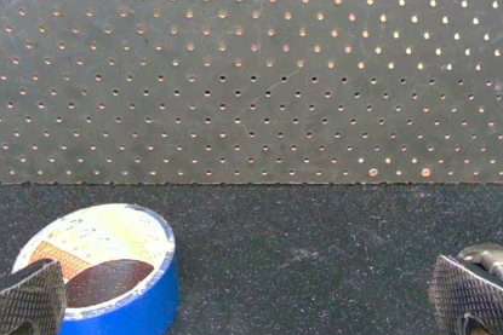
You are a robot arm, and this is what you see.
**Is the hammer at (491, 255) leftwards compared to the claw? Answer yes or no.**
no

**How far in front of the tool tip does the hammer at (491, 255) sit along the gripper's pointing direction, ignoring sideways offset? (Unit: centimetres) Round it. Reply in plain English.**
In the pointing direction, the distance still to close between the jaws and the hammer at (491, 255) is 14 cm.

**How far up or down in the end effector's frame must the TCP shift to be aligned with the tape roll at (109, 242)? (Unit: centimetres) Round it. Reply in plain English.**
The TCP, moving up or down in the gripper's frame to center on the tape roll at (109, 242), needs to go 12 cm down.

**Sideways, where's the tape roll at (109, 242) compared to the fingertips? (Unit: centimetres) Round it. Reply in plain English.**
Seen from the wrist camera, the tape roll at (109, 242) is offset from the fingertips by 10 cm to the left.

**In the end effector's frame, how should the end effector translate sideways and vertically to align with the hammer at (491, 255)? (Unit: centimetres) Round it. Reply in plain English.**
The sideways and vertical offset from the gripper's axis to the hammer at (491, 255) is 17 cm to the right and 13 cm down.

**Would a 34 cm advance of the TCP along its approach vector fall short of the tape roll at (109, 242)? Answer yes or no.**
no

